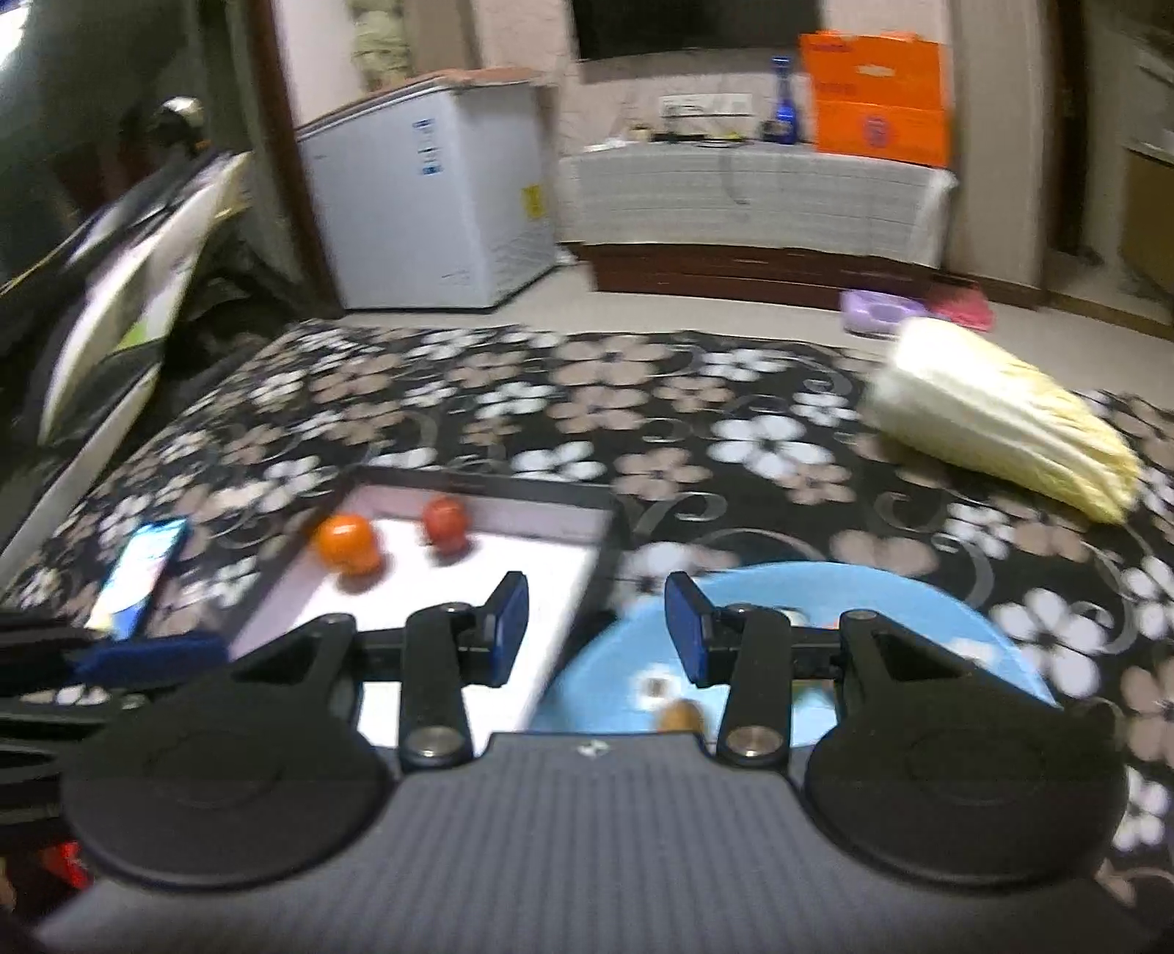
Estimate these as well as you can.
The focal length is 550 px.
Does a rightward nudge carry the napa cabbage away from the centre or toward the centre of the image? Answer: Away from the centre.
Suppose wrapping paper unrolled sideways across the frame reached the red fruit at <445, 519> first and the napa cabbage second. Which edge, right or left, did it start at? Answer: Left.
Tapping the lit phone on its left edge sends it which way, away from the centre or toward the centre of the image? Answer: Toward the centre.
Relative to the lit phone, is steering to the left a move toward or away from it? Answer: Toward.
